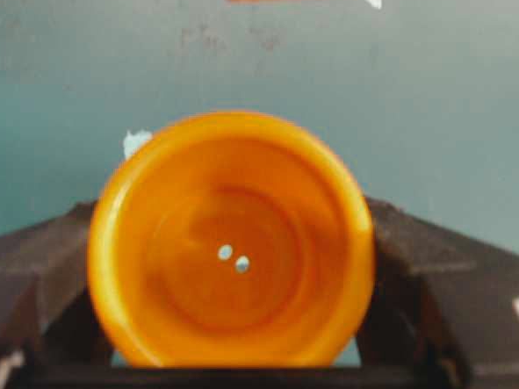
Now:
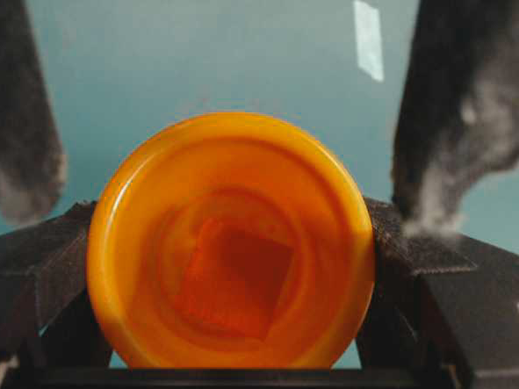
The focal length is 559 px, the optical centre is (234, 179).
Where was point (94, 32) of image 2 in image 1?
out of view
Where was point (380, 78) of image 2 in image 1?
[380, 3]
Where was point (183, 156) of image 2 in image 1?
moved
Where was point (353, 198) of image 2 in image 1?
moved
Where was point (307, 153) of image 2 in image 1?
moved
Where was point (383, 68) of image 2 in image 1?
out of view
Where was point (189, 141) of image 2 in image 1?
moved
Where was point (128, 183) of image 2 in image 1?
moved
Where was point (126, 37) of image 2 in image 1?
out of view
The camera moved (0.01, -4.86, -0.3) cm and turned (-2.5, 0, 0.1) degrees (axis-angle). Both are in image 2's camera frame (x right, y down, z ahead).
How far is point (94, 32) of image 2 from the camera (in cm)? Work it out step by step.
Match in image 1: out of view, so can't triangulate
Depth by eye ≈ 27.4 cm
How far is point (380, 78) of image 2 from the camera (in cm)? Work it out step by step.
Match in image 1: (380, 3)
Lens distortion: small
Without the rotation = (380, 3) rotated by (2.5, 0, -0.1) degrees = (382, -24)
Disparity in y = -24 - 78 = -102 px
Pixels from centre = -24 - 179 = -203 px
Depth = (focal length · move down - pixels from centre · move ahead) / disparity = (559 · (-4.86) - (-203) · (-0.3)) / (-102) = (-2716.74 - 60.9) / (-102) = -2777.64 / (-102) = 27.2 cm
